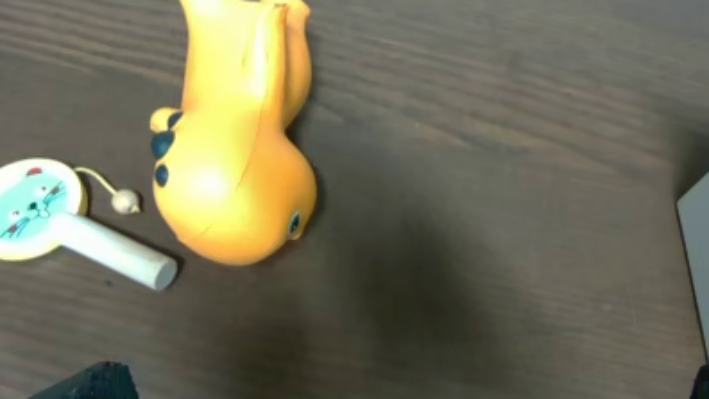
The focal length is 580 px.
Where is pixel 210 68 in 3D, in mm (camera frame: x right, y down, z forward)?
(-62, -57, 259)

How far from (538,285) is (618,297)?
42 millimetres

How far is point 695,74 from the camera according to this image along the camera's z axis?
36.7 centimetres

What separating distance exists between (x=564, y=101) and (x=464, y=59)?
0.218 feet

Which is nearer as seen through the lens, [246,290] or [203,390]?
[203,390]

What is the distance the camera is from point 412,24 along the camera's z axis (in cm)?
36.8

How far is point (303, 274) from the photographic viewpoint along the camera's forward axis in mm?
277

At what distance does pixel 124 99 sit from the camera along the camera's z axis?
32.1 cm

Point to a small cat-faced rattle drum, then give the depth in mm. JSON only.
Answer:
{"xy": [24, 206], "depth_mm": 277}

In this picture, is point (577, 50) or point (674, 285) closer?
point (674, 285)

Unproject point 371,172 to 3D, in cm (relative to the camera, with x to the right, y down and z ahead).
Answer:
(1.0, -1.4, 30.8)

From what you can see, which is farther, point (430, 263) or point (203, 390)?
point (430, 263)

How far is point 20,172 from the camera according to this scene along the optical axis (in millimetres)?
286

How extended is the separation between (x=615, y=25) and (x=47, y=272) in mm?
367

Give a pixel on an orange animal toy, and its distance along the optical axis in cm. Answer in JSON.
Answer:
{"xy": [239, 135], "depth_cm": 23.7}

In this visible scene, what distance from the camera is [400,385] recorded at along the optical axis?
0.836 ft

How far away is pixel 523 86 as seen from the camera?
0.35 meters

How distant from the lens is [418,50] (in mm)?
356

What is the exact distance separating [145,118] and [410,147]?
141mm
